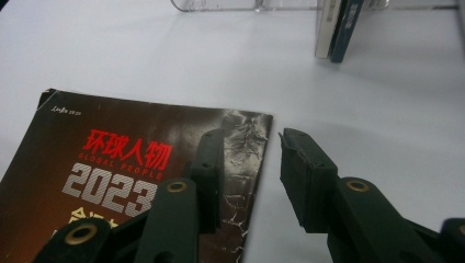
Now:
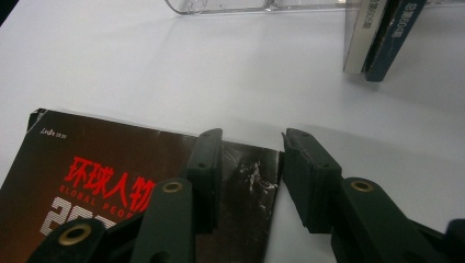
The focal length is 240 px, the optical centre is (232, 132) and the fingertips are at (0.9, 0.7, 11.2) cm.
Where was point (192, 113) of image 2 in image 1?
[195, 90]
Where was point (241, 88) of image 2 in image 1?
[235, 70]
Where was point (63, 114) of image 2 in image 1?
[74, 94]
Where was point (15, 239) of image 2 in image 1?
[38, 200]
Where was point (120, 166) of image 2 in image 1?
[134, 134]
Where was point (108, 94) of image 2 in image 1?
[117, 77]
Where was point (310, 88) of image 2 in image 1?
[290, 69]
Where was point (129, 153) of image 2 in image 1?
[143, 124]
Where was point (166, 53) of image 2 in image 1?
[170, 43]
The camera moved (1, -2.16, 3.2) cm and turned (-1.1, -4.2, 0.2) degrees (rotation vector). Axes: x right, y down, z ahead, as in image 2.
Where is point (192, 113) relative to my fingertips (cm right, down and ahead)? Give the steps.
Match in image 1: (195, 90)
Lens distortion: small
With the camera's turn undone = (195, 90) rotated by (1.1, 4.2, -0.2) degrees = (213, 86)
Disparity in y = 86 - 113 = -27 px
Pixels from centre = 86 - 132 = -46 px
Depth = (focal length · move down - pixels from centre · move ahead) / disparity = (240 · (-2.16) - (-46) · 3.2) / (-27) = (-518.4 - (-147.2)) / (-27) = -371.2 / (-27) = 13.7 cm
Right of the camera = (x - centre x) · depth / focal length = (192 - 232) · 13.7 / 240 = -2.3 cm
Down from the camera = (y - centre y) · depth / focal length = (113 - 132) · 13.7 / 240 = -1.1 cm
From the fingertips = (right, down, depth) - fingertips = (-2.3, -1.1, 13.7) - (0.9, 0.7, 11.2) = (-3.2, -1.8, 2.5) cm
Is that point where the fingertips would close? no
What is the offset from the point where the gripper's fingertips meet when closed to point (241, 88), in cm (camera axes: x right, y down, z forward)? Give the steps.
Match in image 1: (235, 70)
Lens distortion: small
With the camera's turn undone = (235, 70) rotated by (1.1, 4.2, -0.2) degrees = (252, 65)
Disparity in y = 65 - 88 = -23 px
Pixels from centre = 65 - 132 = -67 px
Depth = (focal length · move down - pixels from centre · move ahead) / disparity = (240 · (-2.16) - (-67) · 3.2) / (-23) = (-518.4 - (-214.4)) / (-23) = -304 / (-23) = 13.2 cm
Right of the camera = (x - centre x) · depth / focal length = (241 - 232) · 13.2 / 240 = 0.5 cm
Down from the camera = (y - centre y) · depth / focal length = (88 - 132) · 13.2 / 240 = -2.4 cm
From the fingertips = (right, down, depth) - fingertips = (0.5, -2.4, 13.2) - (0.9, 0.7, 11.2) = (-0.4, -3.1, 2.0) cm
Is that point where the fingertips would close? no
